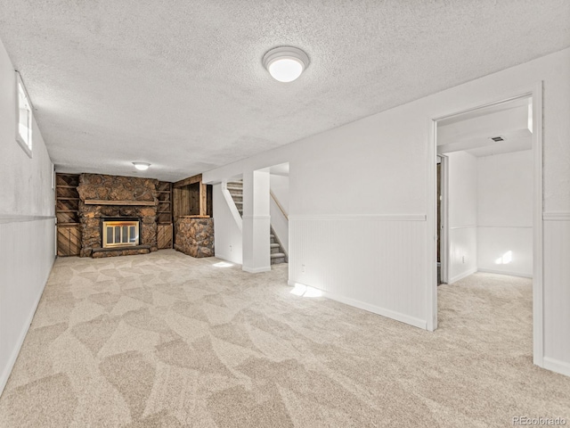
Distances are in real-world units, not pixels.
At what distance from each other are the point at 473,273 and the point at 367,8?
16.5ft

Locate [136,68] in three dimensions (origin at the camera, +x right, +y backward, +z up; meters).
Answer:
(-1.11, -2.06, 1.09)

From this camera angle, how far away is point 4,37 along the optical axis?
5.55ft

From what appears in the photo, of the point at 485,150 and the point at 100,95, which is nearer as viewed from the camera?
the point at 100,95

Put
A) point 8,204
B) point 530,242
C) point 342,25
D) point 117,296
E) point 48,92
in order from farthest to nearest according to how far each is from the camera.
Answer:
point 530,242, point 117,296, point 48,92, point 8,204, point 342,25

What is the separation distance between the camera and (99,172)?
708 centimetres

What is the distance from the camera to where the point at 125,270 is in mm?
5285

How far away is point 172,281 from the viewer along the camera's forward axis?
14.4 ft

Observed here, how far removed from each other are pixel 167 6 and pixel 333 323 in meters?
2.70

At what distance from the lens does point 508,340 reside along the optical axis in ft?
7.60

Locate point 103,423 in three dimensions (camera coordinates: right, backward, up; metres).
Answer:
(-0.91, -1.37, -1.05)

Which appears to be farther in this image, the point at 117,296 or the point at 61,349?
the point at 117,296

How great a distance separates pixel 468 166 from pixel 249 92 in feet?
14.3

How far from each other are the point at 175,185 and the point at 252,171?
4.79 m

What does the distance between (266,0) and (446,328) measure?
2.93m

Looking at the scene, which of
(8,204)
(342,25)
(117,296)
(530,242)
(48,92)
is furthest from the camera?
(530,242)

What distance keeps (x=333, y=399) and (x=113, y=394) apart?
4.18ft

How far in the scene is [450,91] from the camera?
2412mm

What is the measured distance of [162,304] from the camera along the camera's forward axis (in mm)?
3232

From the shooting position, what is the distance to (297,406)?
1.52 meters

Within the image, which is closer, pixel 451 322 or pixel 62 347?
pixel 62 347

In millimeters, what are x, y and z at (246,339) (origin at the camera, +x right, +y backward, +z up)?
(-326, -2312, -1052)

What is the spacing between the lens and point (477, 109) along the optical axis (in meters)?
2.32
